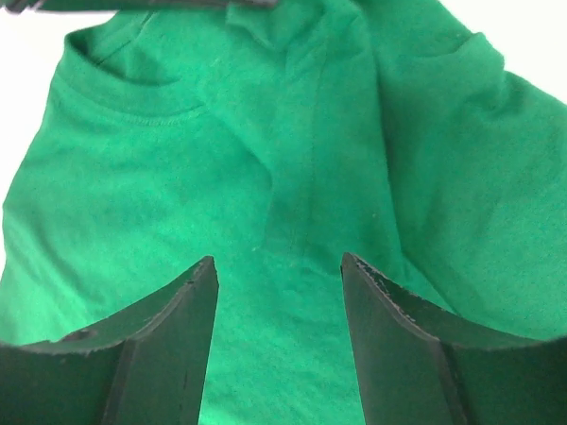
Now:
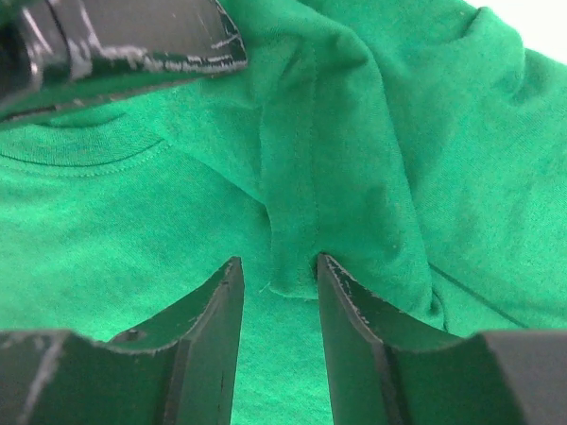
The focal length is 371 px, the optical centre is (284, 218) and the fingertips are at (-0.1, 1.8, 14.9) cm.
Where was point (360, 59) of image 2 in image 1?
[361, 46]
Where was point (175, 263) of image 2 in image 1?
[189, 204]
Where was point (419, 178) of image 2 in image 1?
[397, 172]
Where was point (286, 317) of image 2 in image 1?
[267, 272]
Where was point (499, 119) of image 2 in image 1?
[474, 131]
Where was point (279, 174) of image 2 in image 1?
[284, 147]
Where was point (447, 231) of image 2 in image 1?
[418, 226]
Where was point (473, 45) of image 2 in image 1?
[461, 62]
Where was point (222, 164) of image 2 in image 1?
[241, 131]
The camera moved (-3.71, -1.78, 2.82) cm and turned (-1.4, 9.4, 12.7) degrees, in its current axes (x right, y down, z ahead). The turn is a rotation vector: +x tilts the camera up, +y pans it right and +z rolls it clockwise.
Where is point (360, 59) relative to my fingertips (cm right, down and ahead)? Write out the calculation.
Same point in image 1: (361, 46)
Lens distortion: small
With the camera's turn undone = (361, 46) rotated by (1.4, -9.4, -12.7) degrees = (260, 31)
Shift in x = 260 - 360 = -100 px
Pixels from centre = 260 - 284 = -24 px
Depth = (focal length * move right - pixels from centre * move ahead) / shift = (371 * (-3.71) - (-24) * 2.82) / (-100) = (-1376.41 - (-67.68)) / (-100) = -1308.73 / (-100) = 13.1 cm
Right of the camera = (x - centre x) * depth / focal length = (360 - 284) * 13.1 / 371 = 2.7 cm
Down from the camera = (y - centre y) * depth / focal length = (59 - 218) * 13.1 / 371 = -5.6 cm
From the fingertips = (right, down, depth) - fingertips = (2.7, -5.6, 13.1) - (-0.1, 1.8, 14.9) = (2.8, -7.4, -1.8) cm
Would closing now pinch that exact spot? no
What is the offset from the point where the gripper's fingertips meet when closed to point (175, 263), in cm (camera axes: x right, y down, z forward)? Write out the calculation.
Same point in image 1: (189, 204)
Lens distortion: small
With the camera's turn undone = (189, 204) rotated by (1.4, -9.4, -12.7) degrees = (119, 223)
Shift in x = 119 - 175 = -56 px
Pixels from centre = 119 - 284 = -165 px
Depth = (focal length * move right - pixels from centre * move ahead) / shift = (371 * (-3.71) - (-165) * 2.82) / (-56) = (-1376.41 - (-465.3)) / (-56) = -911.11 / (-56) = 16.3 cm
Right of the camera = (x - centre x) * depth / focal length = (175 - 284) * 16.3 / 371 = -4.8 cm
Down from the camera = (y - centre y) * depth / focal length = (263 - 218) * 16.3 / 371 = 2.0 cm
From the fingertips = (right, down, depth) - fingertips = (-4.8, 2.0, 16.3) - (-0.1, 1.8, 14.9) = (-4.7, 0.2, 1.4) cm
Would closing now pinch that exact spot? maybe
